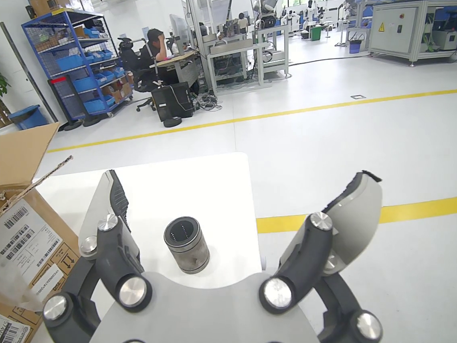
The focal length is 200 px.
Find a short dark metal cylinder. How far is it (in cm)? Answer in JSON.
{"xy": [187, 244], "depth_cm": 25.1}
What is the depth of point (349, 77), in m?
2.546
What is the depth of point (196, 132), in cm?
220.5
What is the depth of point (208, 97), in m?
3.059
